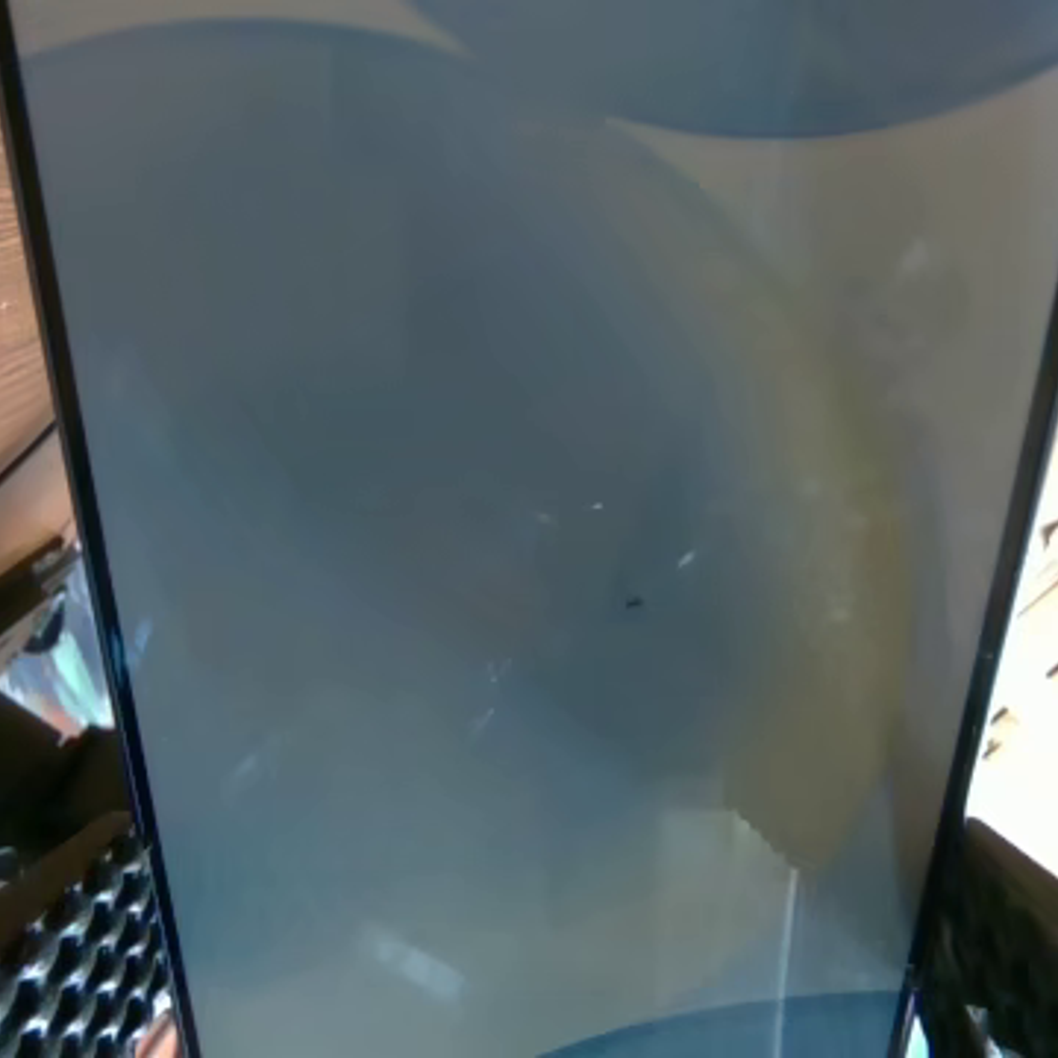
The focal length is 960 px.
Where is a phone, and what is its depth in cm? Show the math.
Pixel: (559, 295)
Opposite edges: (80, 529), (1030, 529)
Size in pixels = 1030 - 80 = 950 px
Actual size ≈ 7.5 cm
Depth = focal length * actual size / size in pixels = 960 * 7.5 / 950 = 7.6 cm
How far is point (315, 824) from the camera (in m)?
0.09
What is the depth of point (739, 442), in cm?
7.2
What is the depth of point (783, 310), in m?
0.07
